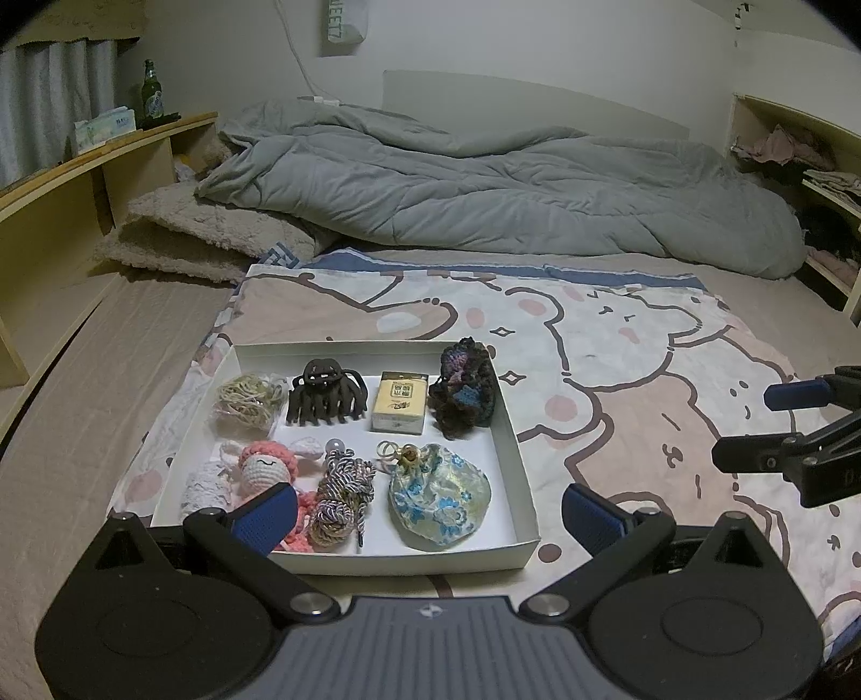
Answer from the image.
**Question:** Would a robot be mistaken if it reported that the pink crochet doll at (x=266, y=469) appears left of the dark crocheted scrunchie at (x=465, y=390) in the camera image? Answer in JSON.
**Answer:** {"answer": "no"}

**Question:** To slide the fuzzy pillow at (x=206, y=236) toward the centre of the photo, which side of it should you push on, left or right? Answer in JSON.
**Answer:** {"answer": "left"}

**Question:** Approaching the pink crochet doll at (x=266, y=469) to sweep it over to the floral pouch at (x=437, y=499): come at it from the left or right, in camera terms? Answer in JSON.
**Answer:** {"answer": "left"}

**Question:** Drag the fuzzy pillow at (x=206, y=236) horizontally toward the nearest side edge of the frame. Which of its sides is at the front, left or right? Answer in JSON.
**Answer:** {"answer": "left"}

